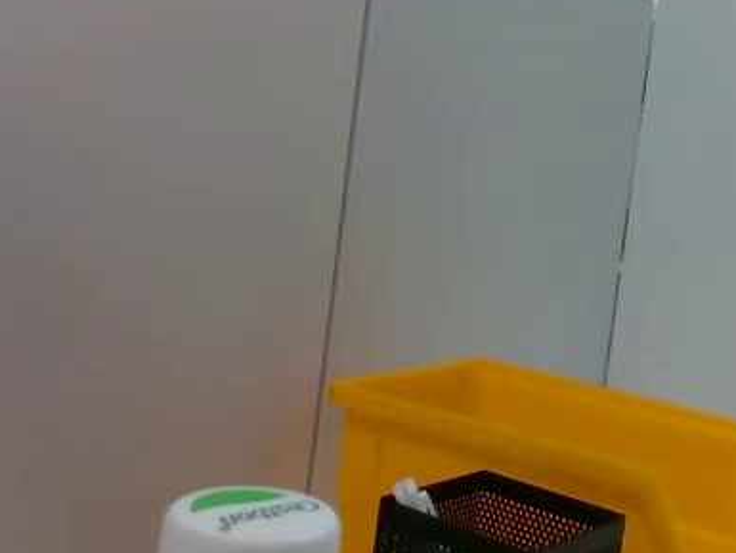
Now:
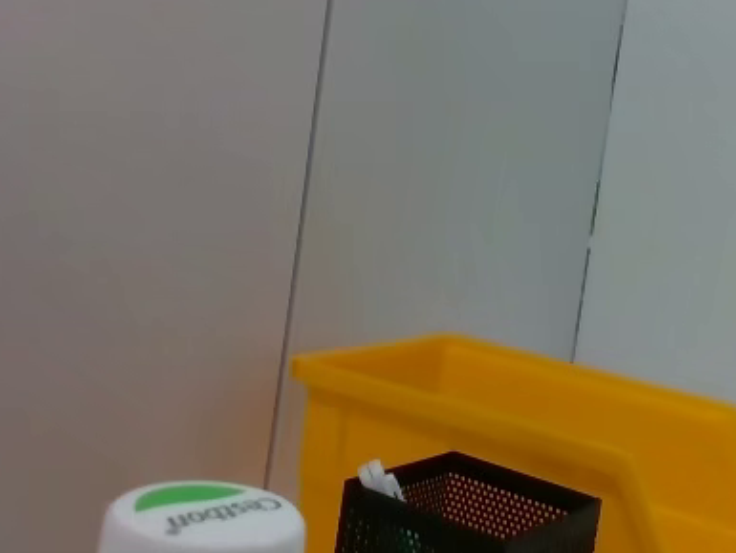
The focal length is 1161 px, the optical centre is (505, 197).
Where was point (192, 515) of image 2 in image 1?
[241, 515]
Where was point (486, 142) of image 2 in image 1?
[516, 172]
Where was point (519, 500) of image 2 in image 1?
[547, 516]
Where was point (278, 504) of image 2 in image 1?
[316, 506]
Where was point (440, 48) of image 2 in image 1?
[470, 83]
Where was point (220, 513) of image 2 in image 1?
[266, 513]
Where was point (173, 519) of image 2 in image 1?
[224, 518]
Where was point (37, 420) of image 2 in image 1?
[90, 442]
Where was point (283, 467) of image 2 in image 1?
[323, 489]
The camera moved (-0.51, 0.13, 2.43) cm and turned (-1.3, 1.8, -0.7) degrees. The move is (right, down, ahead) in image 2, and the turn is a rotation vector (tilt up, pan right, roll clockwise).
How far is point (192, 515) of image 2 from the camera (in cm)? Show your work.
In image 1: (241, 515)
Lens distortion: small
With the camera's turn undone = (241, 515) rotated by (1.3, -1.8, 0.7) degrees = (200, 486)
Parallax in y = 486 − 515 = -29 px
Pixels from centre = 486 − 197 = 289 px
Depth = (focal length × move down − pixels from centre × move ahead) / parallax = (1161 × 0.13 − 289 × 2.43) / (-29) = (150.93 − 702.27) / (-29) = -551.34 / (-29) = 19.0 cm
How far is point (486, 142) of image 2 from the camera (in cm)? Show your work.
In image 1: (516, 172)
Lens distortion: small
With the camera's turn undone = (516, 172) rotated by (1.3, -1.8, 0.7) degrees = (480, 146)
Parallax in x = 480 − 486 = -6 px, too small to triangulate
Depth by eye ≈ 81.2 cm
